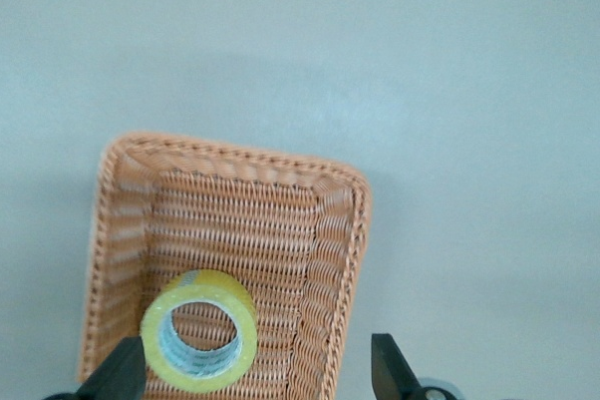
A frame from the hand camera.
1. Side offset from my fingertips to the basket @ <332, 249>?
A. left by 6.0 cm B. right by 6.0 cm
B. right by 6.0 cm
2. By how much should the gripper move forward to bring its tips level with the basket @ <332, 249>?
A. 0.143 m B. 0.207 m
B. 0.207 m
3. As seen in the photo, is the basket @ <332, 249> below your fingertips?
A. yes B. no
B. no
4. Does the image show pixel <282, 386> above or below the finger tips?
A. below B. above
A. below
